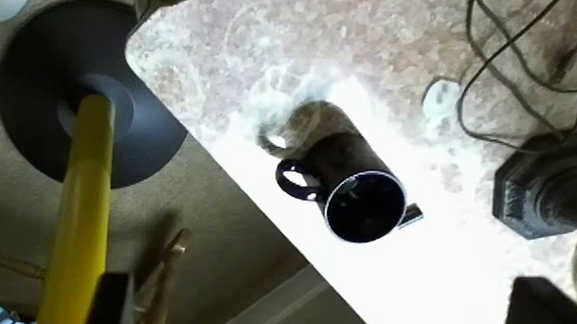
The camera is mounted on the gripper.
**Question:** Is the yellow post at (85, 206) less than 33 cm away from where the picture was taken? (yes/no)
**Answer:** no

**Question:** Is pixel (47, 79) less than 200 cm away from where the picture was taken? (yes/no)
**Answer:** yes

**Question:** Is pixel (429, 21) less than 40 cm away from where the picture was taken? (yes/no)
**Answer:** no

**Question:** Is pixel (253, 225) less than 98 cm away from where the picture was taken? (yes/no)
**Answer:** no

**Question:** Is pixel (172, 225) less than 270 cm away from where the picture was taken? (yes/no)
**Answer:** yes

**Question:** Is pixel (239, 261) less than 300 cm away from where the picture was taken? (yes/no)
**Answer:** yes

